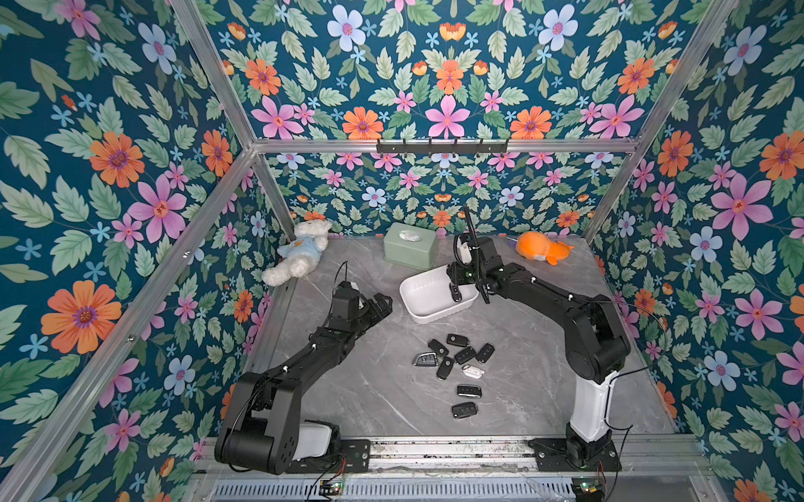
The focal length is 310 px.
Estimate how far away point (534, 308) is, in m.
0.64
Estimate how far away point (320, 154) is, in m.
0.99
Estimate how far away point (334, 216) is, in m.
1.18
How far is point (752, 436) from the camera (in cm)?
64.3
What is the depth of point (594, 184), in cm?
107.5
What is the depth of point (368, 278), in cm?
110.1
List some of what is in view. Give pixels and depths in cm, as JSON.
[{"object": "black VW car key", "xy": [444, 368], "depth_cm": 88.8}, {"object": "black hook rail", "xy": [405, 147], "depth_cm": 93.8}, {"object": "black car key", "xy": [466, 390], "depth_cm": 83.8}, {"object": "black car key bottom", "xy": [465, 409], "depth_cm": 80.7}, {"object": "white teddy bear plush", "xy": [299, 257], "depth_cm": 97.4}, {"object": "black car key", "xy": [457, 340], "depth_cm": 94.1}]
